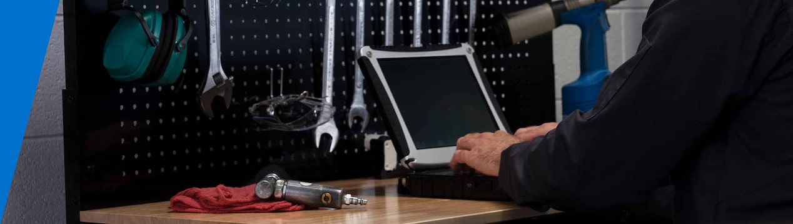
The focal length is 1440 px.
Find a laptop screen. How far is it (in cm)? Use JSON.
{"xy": [438, 99], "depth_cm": 252.5}
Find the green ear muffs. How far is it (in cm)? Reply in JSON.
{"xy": [147, 47], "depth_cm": 229.0}
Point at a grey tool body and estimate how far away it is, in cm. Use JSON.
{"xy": [304, 193], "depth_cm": 213.9}
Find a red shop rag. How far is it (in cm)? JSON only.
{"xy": [227, 200], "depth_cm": 212.0}
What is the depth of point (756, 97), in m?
1.92
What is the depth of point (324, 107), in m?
2.57
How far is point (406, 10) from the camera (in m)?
2.80
